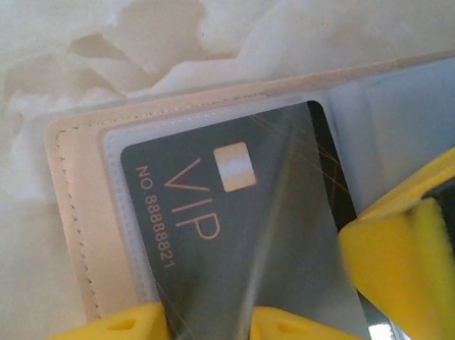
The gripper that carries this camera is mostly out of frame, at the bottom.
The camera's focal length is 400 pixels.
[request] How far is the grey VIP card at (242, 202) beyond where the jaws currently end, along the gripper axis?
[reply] roughly 0.9 in
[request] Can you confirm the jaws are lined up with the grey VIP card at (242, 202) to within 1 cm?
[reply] no
